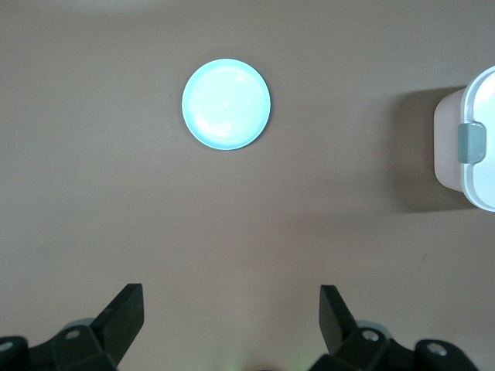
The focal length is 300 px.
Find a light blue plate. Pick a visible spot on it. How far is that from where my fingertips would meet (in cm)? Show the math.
Where the fingertips would meet: pixel (231, 302), depth ~ 16.4 cm
Light blue plate: pixel (226, 97), depth ~ 63.2 cm
Ahead = object depth - fingertip depth = 63.2 - 16.4 = 46.8 cm
Right of the fingertips ~ -4.0 cm
Down from the fingertips ~ -25.6 cm
Total distance = sqrt(ahead**2 + right**2 + down**2) = sqrt(46.8**2 + (-4.0)**2 + (-25.6)**2) = 53.5 cm
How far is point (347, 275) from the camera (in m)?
0.678
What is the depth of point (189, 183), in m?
0.667
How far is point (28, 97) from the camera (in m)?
0.659
